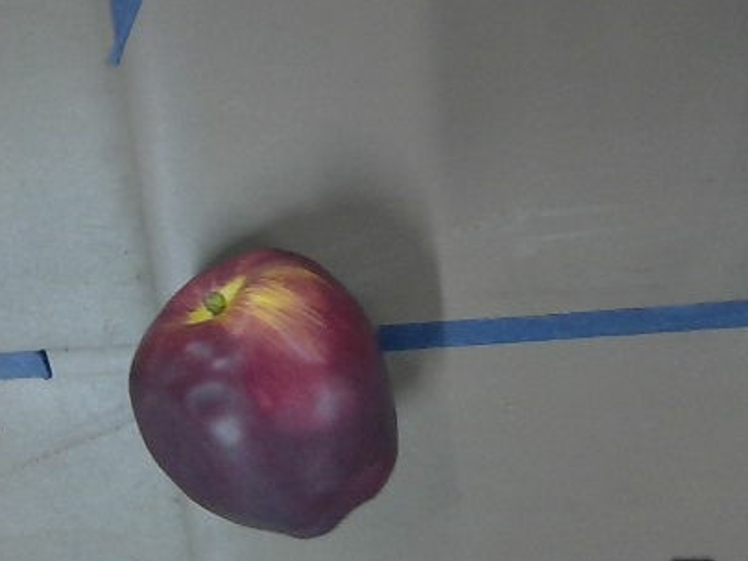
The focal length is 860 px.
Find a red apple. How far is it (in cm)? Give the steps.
Location: (257, 377)
Opposite edges: (172, 298), (372, 497)
Size in pixels = sqrt((372 - 172)^2 + (497 - 298)^2) = 282 px
Real size: about 8.2 cm
Distance = focal length * real size / size in pixels = 860 * 8.2 / 282 = 25.0 cm
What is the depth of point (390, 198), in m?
0.281
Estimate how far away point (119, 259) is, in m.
0.288
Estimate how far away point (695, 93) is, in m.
0.270
